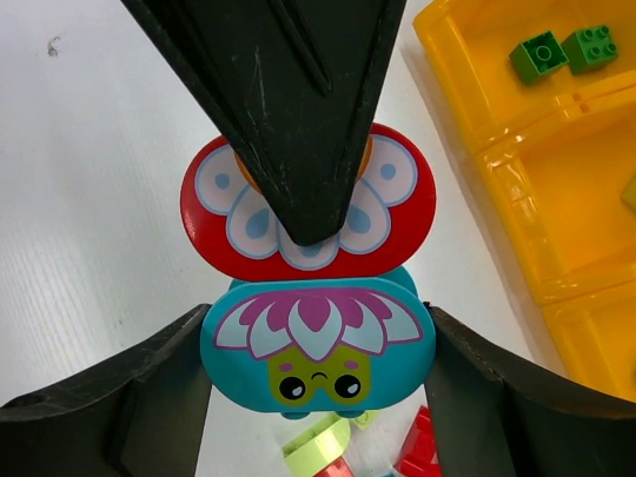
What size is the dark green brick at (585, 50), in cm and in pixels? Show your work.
Real size ≈ 3.8 cm
Opposite edges: (567, 57), (612, 40)
Apparent size = √((612 − 567)² + (57 − 40)²) = 48 px
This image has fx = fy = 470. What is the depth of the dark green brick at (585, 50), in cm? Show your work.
Distance from the camera = focal length × real size / apparent size = 470 × 3.8 / 48 = 37.2 cm
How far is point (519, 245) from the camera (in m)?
0.33
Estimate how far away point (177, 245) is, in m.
0.33
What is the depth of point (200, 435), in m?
0.13
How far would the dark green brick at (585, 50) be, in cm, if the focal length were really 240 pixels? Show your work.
Distance from the camera = focal length × real size / apparent size = 240 × 3.8 / 48 = 19.0 cm
